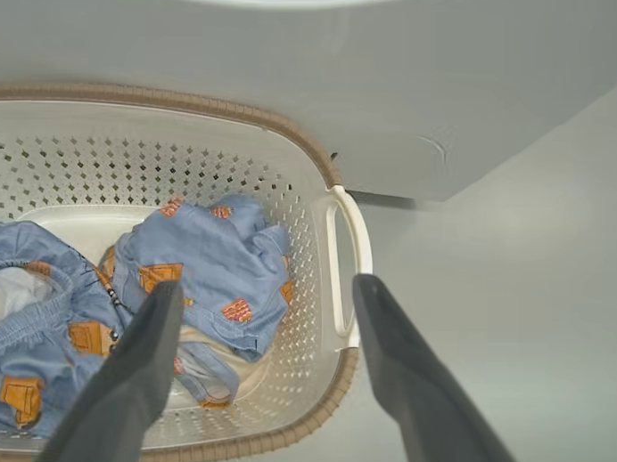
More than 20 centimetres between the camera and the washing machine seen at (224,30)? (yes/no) Yes.
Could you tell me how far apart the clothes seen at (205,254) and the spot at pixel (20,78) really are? 16.9 centimetres.
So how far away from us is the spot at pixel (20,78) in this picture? 26.3 centimetres.
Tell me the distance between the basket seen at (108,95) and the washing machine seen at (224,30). 9.7 centimetres.
